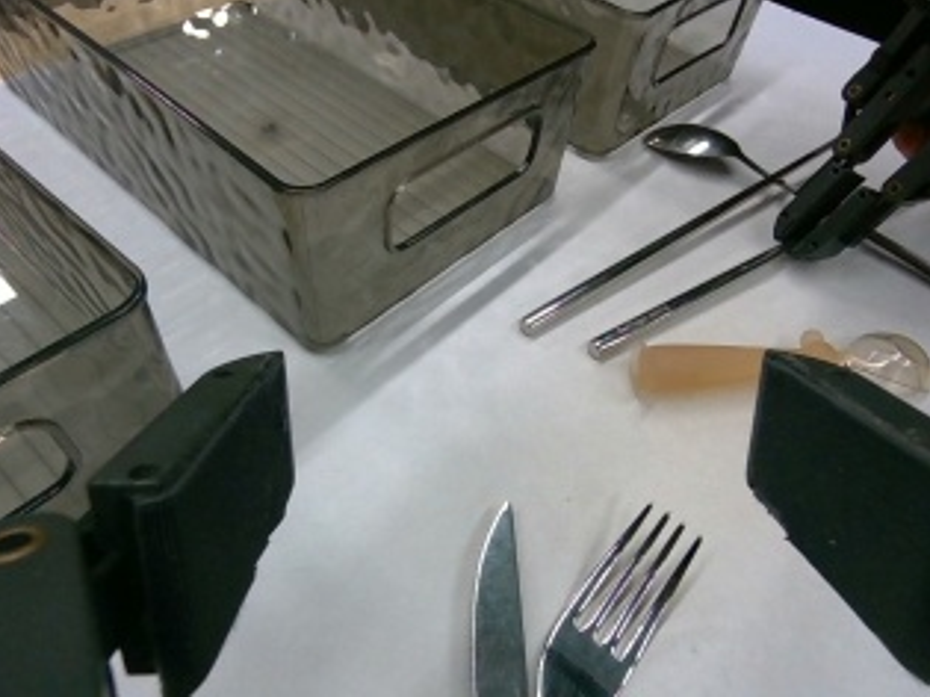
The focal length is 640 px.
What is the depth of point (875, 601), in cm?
7.7
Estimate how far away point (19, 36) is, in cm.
27.0
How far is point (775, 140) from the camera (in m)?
0.364
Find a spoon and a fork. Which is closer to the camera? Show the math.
Spoon: at (677, 370), depth: about 23.7 cm
Fork: at (609, 621), depth: about 18.8 cm
Comparison: 18.8 < 23.7
Closer to the camera: fork
